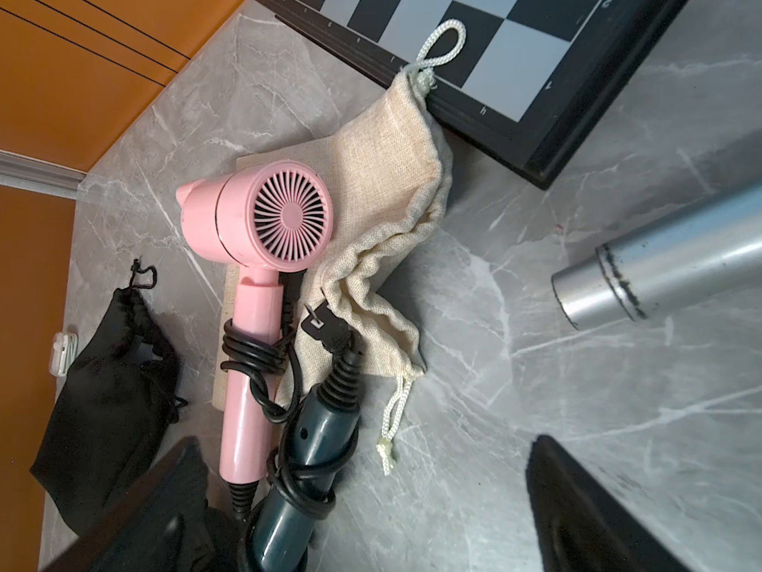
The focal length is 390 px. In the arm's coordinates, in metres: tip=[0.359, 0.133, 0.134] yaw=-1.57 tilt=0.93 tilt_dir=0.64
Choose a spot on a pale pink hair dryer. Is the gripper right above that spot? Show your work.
Pale pink hair dryer: pixel (257, 215)
Spot straight below the gripper: (525, 399)
Offset right in the picture ≈ -0.127 m
Offset up in the picture ≈ 0.093 m
Picture right, in the arm's axes = (cos(yaw), sin(yaw)) = (cos(-1.57), sin(-1.57)) = (0.001, -1.000)
Picture up, in the arm's axes = (-sin(yaw), cos(yaw)) = (1.000, 0.001)
Move = offset right · picture right + offset up · picture up = -0.127 · (0.001, -1.000) + 0.093 · (1.000, 0.001) = (0.093, 0.127) m
Goal = tip + move = (0.359, 0.133) + (0.093, 0.127) = (0.452, 0.260) m
Distance to move = √(0.093² + 0.127²) = 0.157 m
Lined up (within 0.02 m)? 0.157 ≥ 0.02, so no
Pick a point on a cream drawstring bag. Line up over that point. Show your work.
Cream drawstring bag: pixel (383, 165)
Spot straight below the gripper: (525, 399)
Offset right in the picture ≈ -0.065 m
Offset up in the picture ≈ 0.121 m
Picture right, in the arm's axes = (cos(yaw), sin(yaw)) = (cos(-1.57), sin(-1.57)) = (0.001, -1.000)
Picture up, in the arm's axes = (-sin(yaw), cos(yaw)) = (1.000, 0.001)
Move = offset right · picture right + offset up · picture up = -0.065 · (0.001, -1.000) + 0.121 · (1.000, 0.001) = (0.121, 0.065) m
Goal = tip + move = (0.359, 0.133) + (0.121, 0.065) = (0.480, 0.198) m
Distance to move = √(0.121² + 0.065²) = 0.137 m
Lined up before the move (within 0.02 m)? 0.137 ≥ 0.02, so no
